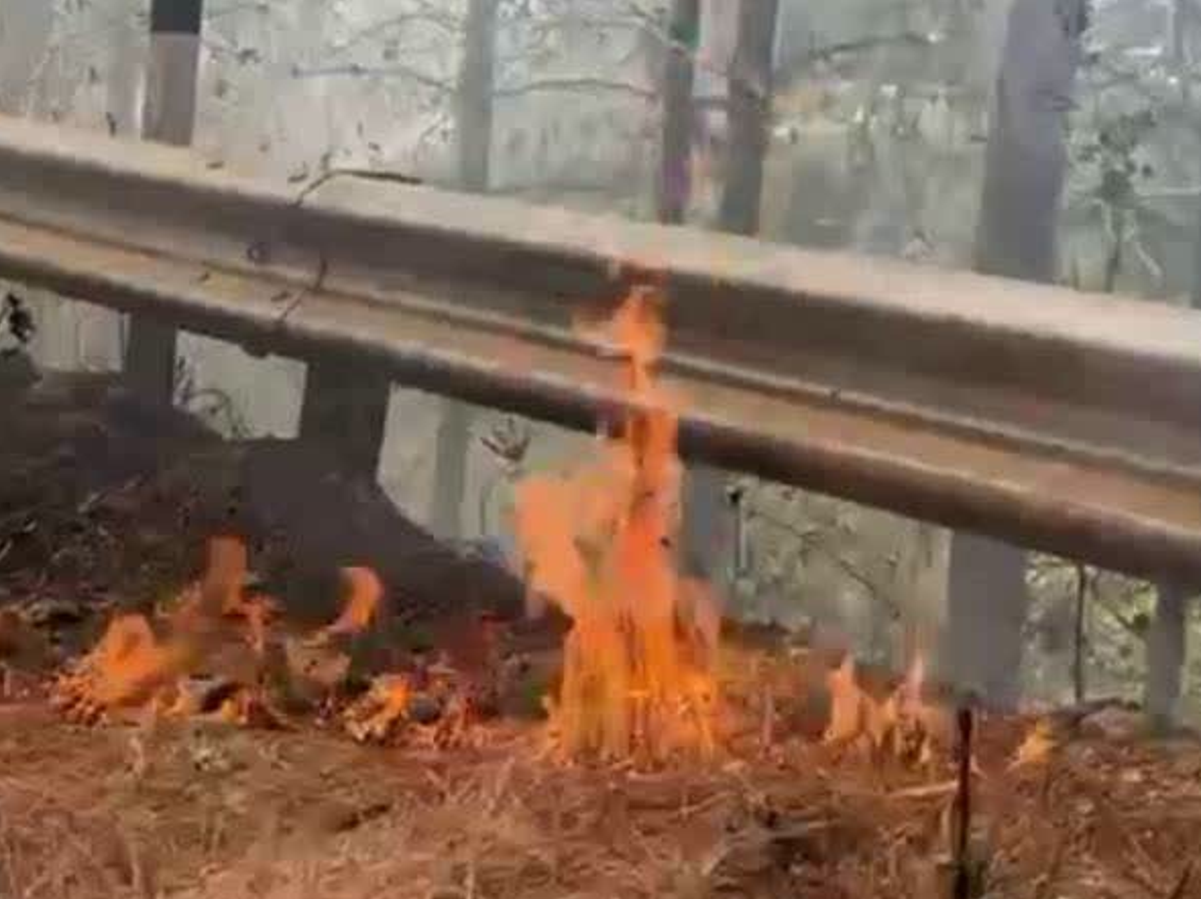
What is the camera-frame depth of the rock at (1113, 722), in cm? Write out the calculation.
Edge pixels: (1080, 720), (1157, 728)
Physical size across the view ≈ 12.7 cm
Size in the image = √((1157 − 1080)² + (728 − 720)²) = 77 px
Focal length ≈ 2490 px
Distance from the camera = focal length × physical size ÷ size in the image = 2490 × 12.7 ÷ 77 = 410.7 cm
